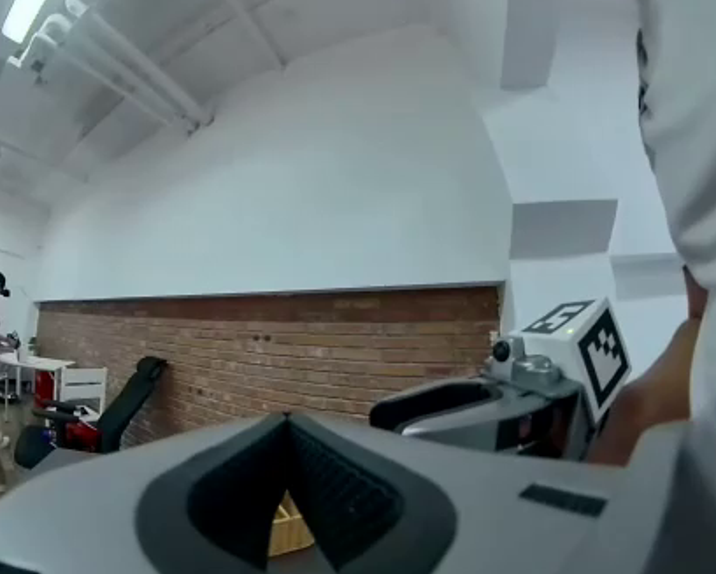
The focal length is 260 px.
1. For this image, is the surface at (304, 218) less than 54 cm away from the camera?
no
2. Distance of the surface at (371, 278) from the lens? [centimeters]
108 cm
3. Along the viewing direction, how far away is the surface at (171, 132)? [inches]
66 in
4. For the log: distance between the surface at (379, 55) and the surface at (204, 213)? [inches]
56 in
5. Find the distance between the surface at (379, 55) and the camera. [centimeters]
131 cm
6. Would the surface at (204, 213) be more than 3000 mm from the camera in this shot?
no
